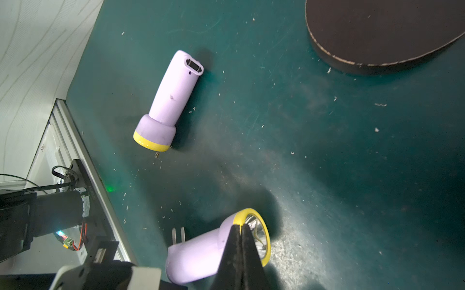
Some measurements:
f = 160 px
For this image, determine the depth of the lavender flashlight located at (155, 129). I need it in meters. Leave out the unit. 0.204
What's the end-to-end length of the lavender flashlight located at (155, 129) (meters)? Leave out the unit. 0.118
